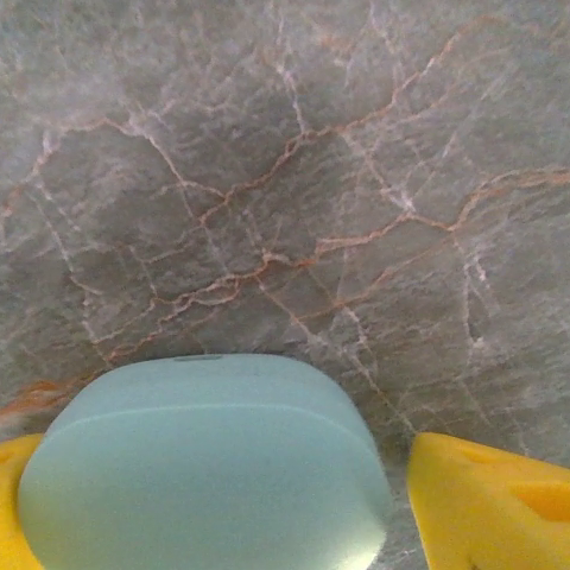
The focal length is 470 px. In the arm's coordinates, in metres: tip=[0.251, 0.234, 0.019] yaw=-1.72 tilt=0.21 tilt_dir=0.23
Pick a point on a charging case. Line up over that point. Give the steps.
Charging case: at (201, 404)
Going straight down, the gripper lands at: (237, 455)
Offset right in the picture ≈ -0.004 m
Offset up in the picture ≈ 0.023 m
Picture right, in the arm's axes = (cos(yaw), sin(yaw)) = (cos(-1.72), sin(-1.72)) = (-0.149, -0.989)
Picture up, in the arm's axes = (-sin(yaw), cos(yaw)) = (0.989, -0.149)
Move = offset right × picture right + offset up × picture up = -0.004 × (-0.149, -0.989) + 0.023 × (0.989, -0.149) = (0.023, 0.001) m
Target = tip + move = (0.251, 0.234) + (0.023, 0.001) = (0.274, 0.235) m
Distance to move = √(0.023² + 0.001²) = 0.023 m
Lined up to begin with (within 0.02 m)? 0.023 ≥ 0.02, so no
